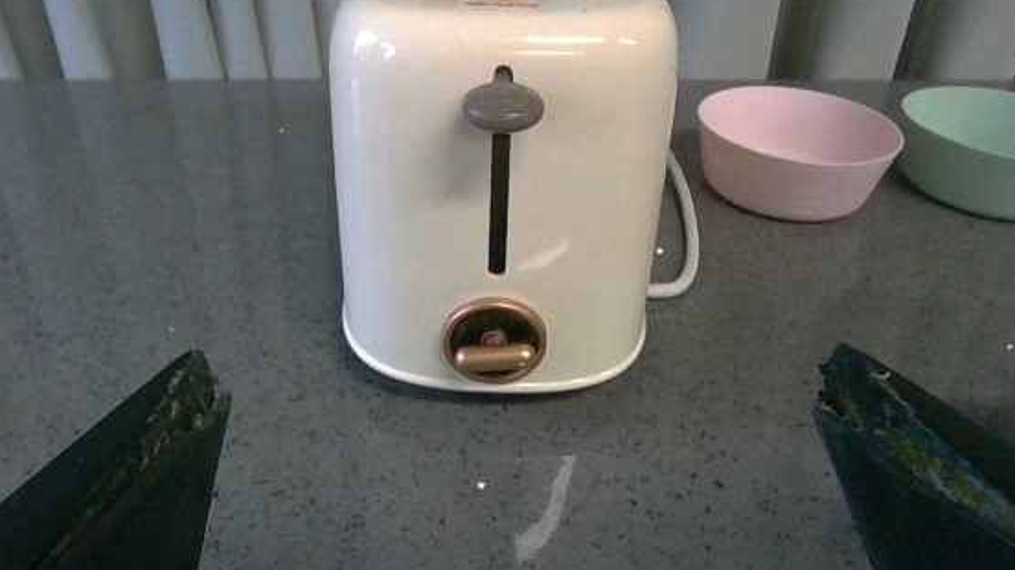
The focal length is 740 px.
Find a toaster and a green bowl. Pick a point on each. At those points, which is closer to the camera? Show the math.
Toaster: pixel (502, 105), depth ≈ 20.4 cm
Green bowl: pixel (964, 155), depth ≈ 41.7 cm
Depths: 20.4 < 41.7
Closer to the camera: toaster
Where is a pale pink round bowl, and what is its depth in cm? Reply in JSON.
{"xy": [817, 170], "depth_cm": 39.4}
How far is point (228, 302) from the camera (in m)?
0.363
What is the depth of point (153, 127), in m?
0.553
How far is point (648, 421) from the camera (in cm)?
29.2
